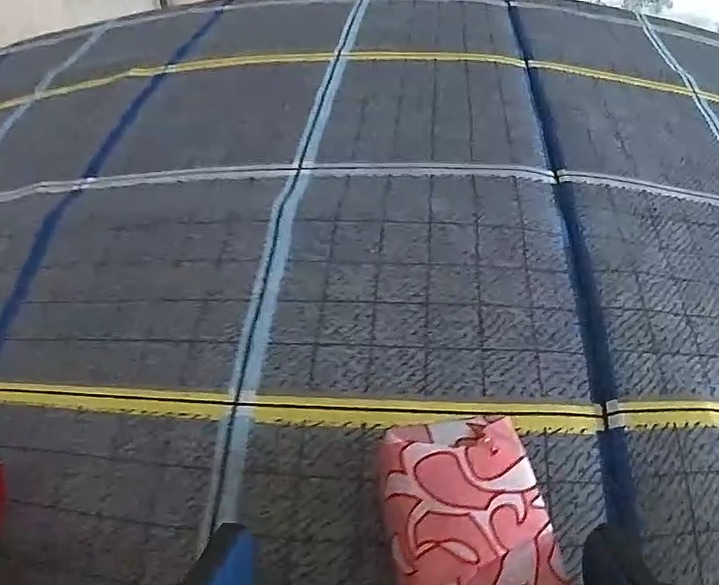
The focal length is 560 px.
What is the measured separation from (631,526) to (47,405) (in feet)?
0.570

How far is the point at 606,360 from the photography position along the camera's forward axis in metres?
0.153

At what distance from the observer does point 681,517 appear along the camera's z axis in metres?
0.119

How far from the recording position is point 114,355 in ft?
0.547

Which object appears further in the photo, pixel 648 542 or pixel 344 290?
pixel 344 290

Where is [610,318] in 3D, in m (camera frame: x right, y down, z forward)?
(0.079, 0.007, 0.164)

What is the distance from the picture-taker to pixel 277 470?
0.138 m

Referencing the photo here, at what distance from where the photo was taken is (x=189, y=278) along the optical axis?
0.186 m

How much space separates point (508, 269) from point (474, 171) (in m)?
0.055

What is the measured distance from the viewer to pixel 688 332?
15.9cm

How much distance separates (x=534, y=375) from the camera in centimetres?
15.2

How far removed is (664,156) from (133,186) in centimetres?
23.5

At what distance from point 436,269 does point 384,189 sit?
45mm

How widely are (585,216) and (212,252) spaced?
0.136m

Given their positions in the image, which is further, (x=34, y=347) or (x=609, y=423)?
(x=34, y=347)

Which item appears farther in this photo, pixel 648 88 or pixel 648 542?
pixel 648 88

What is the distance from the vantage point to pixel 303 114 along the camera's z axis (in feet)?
0.828

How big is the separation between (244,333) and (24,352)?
0.083 meters

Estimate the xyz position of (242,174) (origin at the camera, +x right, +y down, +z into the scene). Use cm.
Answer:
(-4.8, -4.9, 22.3)

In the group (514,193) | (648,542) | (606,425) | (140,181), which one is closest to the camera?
(648,542)

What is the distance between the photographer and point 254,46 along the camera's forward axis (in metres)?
0.313

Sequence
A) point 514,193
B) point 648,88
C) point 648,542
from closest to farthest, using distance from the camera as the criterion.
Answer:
1. point 648,542
2. point 514,193
3. point 648,88

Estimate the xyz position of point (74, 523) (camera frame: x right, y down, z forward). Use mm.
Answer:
(-80, 59, 130)
